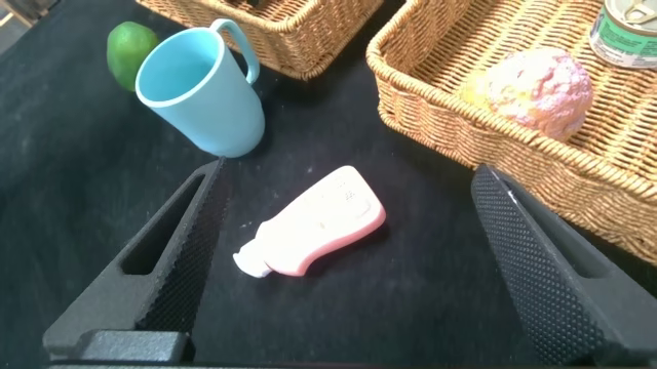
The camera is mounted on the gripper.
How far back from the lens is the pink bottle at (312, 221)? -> 24.3 cm
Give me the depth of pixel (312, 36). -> 31.3 cm
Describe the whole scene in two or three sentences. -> A pink bottle with a white cap lies on a dark surface between two black gripper fingers. Behind it are a light blue mug, a green fruit-like object and two wicker baskets. The basket on the right holds a bumpy pink and yellow item and a can with a green and white label.
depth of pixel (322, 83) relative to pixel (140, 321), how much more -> 26.7 cm
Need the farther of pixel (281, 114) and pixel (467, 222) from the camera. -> pixel (281, 114)
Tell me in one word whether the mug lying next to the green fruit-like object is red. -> Blue
